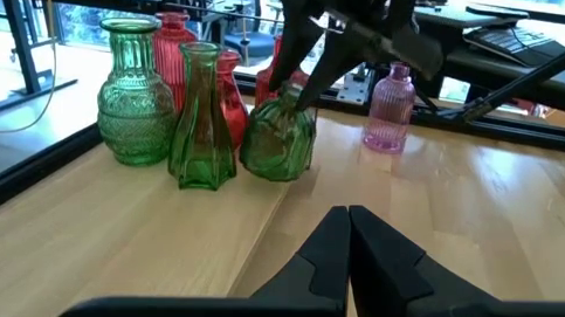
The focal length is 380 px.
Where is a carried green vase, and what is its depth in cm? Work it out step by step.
Location: (276, 149)
Edges: (268, 179), (297, 84)
Size in the image = sqrt((297 - 268)^2 + (179 - 84)^2) = 99 px
Real size: about 9.1 cm
Distance = focal length * real size / size in the image = 380 * 9.1 / 99 = 34.9 cm
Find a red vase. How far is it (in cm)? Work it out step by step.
Location: (229, 97)
Edges: (225, 49), (238, 147)
Size in the image = sqrt((238 - 225)^2 + (147 - 49)^2) = 99 px
Real size: about 10.4 cm
Distance = focal length * real size / size in the image = 380 * 10.4 / 99 = 39.9 cm
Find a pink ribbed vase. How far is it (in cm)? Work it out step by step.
Location: (393, 97)
Edges: (373, 103), (411, 112)
Size in the image = sqrt((411 - 373)^2 + (112 - 103)^2) = 39 px
Real size: about 5.7 cm
Distance = focal length * real size / size in the image = 380 * 5.7 / 39 = 55.5 cm
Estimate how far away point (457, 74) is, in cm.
92.6
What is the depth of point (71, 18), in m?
3.142
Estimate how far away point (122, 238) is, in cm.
28.5
